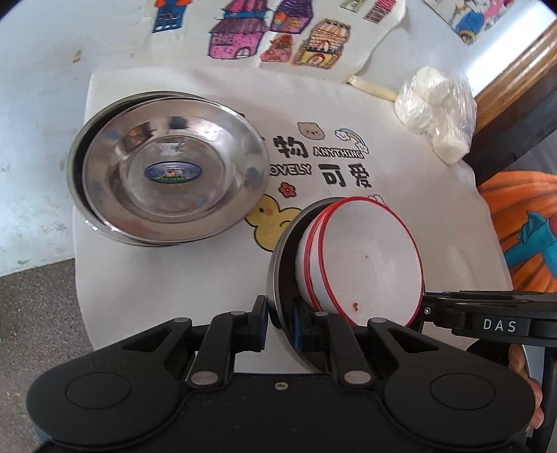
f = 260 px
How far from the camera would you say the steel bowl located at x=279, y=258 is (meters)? It's 0.138 meters away.
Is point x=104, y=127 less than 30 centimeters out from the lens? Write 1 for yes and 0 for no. 1
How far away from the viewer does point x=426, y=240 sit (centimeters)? Roughly 33.5 centimeters.
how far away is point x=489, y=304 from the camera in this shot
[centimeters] It's 11.3 centimeters away.
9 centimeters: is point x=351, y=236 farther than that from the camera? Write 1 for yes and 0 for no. 1
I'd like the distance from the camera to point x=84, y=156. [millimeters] 158 millimeters from the camera.
